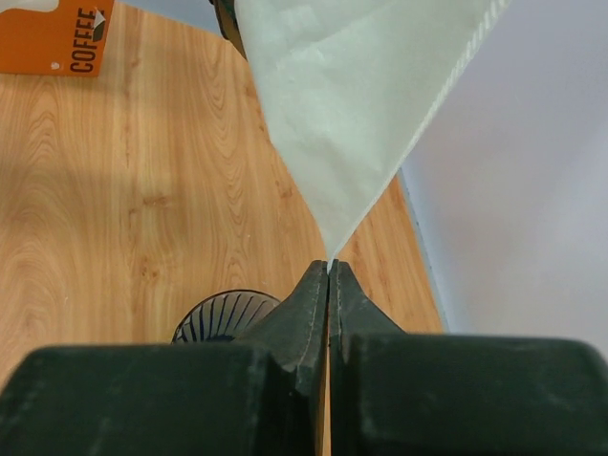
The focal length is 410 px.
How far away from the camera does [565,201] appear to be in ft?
1.696

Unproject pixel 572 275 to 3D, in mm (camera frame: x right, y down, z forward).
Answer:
(343, 61, 502)

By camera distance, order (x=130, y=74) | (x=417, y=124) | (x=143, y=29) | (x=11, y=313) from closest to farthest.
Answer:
(x=417, y=124) → (x=11, y=313) → (x=130, y=74) → (x=143, y=29)

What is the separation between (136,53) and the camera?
57.6 cm

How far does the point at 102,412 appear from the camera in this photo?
0.105 ft

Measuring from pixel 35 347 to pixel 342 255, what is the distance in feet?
1.232

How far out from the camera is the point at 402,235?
26.96 inches

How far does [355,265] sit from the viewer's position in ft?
1.975

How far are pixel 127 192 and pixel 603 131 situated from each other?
0.580 meters

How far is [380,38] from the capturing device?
13.3cm

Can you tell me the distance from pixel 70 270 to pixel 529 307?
1.842ft

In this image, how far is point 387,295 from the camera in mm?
608

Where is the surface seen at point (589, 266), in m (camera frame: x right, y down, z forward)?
(0.354, 0.048, 0.485)

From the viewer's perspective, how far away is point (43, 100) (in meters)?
0.481

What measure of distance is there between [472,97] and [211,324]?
0.578 m

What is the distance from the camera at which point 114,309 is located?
420 millimetres

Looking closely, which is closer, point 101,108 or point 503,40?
point 101,108

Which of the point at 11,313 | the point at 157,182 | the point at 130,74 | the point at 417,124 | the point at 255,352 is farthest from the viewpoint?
the point at 130,74

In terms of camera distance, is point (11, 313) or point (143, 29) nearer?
point (11, 313)

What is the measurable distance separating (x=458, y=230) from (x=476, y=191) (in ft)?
0.229

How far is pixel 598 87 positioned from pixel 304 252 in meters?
0.435

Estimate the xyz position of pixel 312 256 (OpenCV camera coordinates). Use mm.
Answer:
(12, 40, 571)
